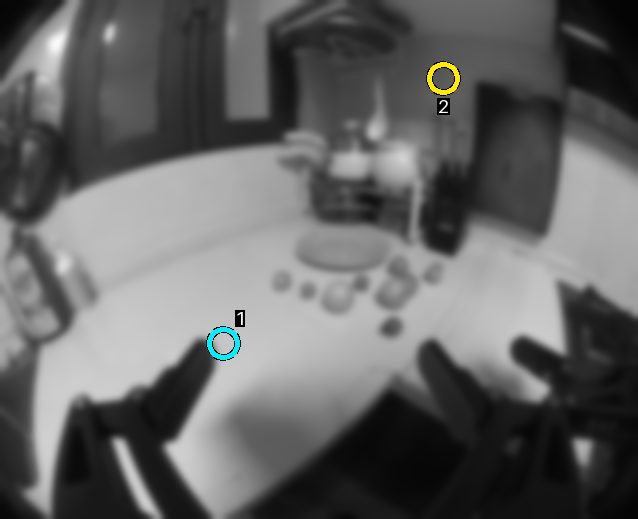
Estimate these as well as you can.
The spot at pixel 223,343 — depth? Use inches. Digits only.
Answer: 12.9
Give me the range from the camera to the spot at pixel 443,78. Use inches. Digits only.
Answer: 19.4
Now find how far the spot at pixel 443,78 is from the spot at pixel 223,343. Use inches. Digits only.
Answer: 34.4
